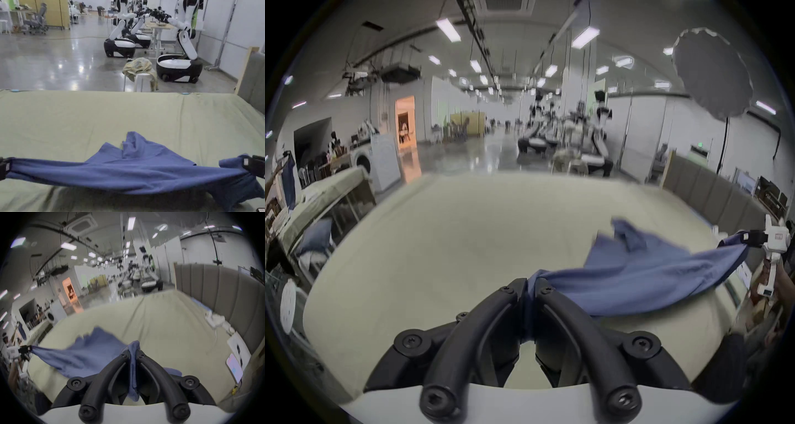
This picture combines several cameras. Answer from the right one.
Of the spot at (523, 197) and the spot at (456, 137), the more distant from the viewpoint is the spot at (456, 137).
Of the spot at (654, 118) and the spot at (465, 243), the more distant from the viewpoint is the spot at (654, 118).
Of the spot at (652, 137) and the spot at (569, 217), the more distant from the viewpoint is the spot at (652, 137).
